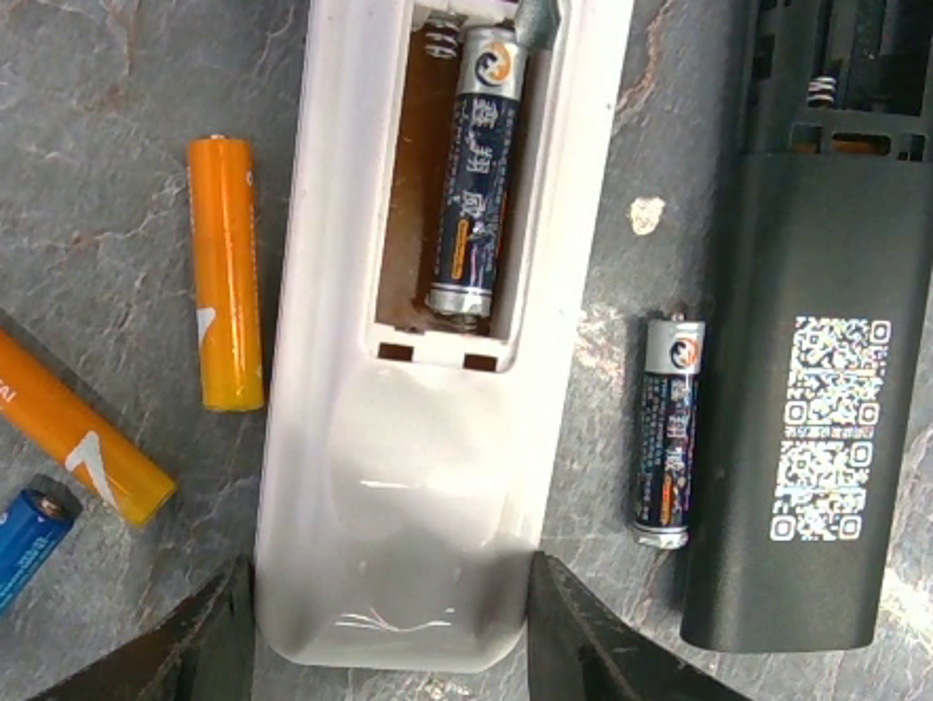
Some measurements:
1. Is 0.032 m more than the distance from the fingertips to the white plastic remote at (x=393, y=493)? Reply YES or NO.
YES
